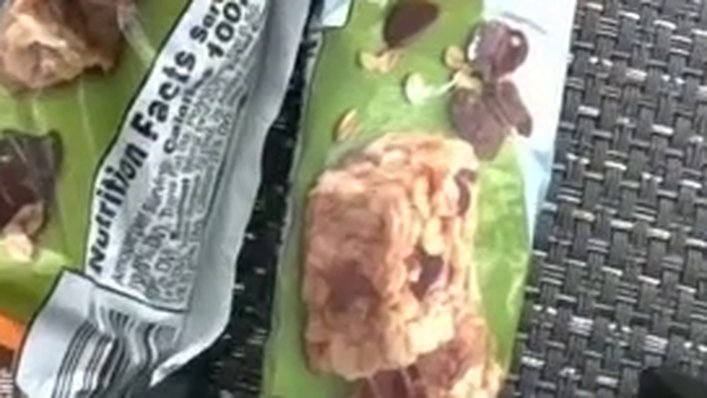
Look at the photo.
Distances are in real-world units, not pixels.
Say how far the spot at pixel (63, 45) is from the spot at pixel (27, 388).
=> Approx. 1.5 inches
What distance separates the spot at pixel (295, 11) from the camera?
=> Approx. 4.3 inches
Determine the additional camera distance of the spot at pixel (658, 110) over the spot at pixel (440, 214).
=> Approx. 0.9 inches
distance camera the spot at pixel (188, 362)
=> Approx. 4.1 inches
